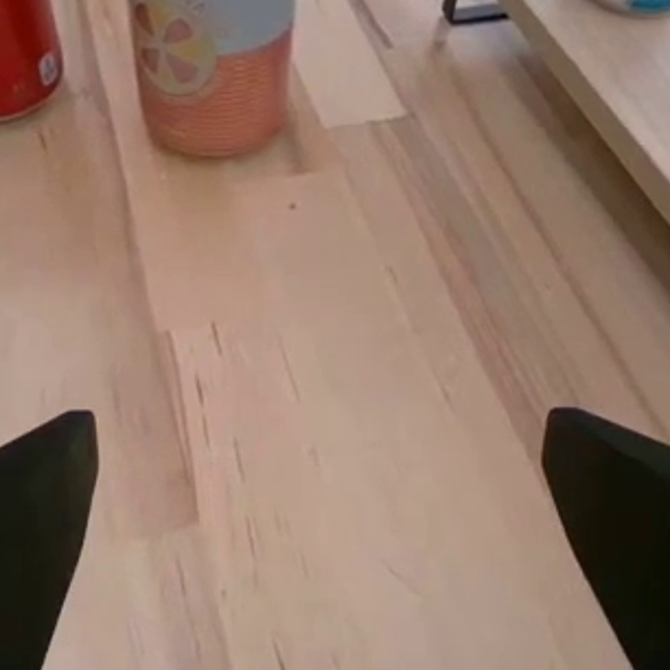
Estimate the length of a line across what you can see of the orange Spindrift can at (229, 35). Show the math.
Physical size: about 5.9 cm
Edge pixels: (134, 35), (290, 35)
Size in pixels = 290 - 134 = 156 px
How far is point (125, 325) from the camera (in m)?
0.262
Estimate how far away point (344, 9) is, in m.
0.380
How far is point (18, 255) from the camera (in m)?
0.278
